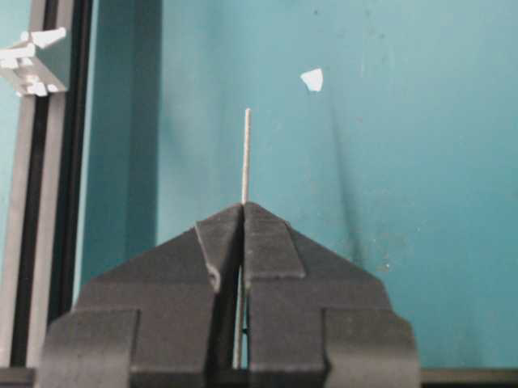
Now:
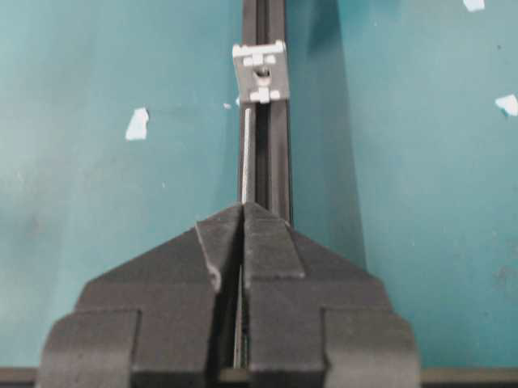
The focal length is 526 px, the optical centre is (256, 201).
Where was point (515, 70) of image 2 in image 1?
[326, 40]
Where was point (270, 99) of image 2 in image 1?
[48, 91]
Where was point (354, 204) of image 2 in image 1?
[153, 187]
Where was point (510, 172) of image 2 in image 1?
[301, 153]
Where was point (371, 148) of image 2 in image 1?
[176, 127]
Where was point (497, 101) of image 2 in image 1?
[302, 75]
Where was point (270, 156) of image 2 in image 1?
[45, 155]
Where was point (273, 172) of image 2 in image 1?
[45, 173]
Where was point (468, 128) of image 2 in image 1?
[270, 105]
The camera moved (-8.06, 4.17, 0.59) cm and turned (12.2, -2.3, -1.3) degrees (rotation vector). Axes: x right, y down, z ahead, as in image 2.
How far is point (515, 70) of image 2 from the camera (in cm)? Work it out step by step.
In image 1: (326, 40)
Lens distortion: small
Without the rotation = (326, 40) rotated by (-12.2, 2.3, 1.3) degrees = (347, 158)
Shift in x = 347 − 515 = -168 px
Pixels from centre = 347 − 256 = 91 px
Depth = (focal length × move right − pixels from centre × move ahead) / shift = (526 × (-8.06) − 91 × 0.59) / (-168) = (-4239.56 − 53.69) / (-168) = -4293.25 / (-168) = 25.6 cm
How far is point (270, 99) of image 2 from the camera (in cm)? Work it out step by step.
In image 1: (48, 91)
Lens distortion: small
Without the rotation = (48, 91) rotated by (-12.2, 2.3, 1.3) degrees = (78, 201)
Shift in x = 78 − 270 = -192 px
Pixels from centre = 78 − 256 = -178 px
Depth = (focal length × move right − pixels from centre × move ahead) / shift = (526 × (-8.06) − (-178) × 0.59) / (-192) = (-4239.56 − (-105.02)) / (-192) = -4134.54 / (-192) = 21.5 cm
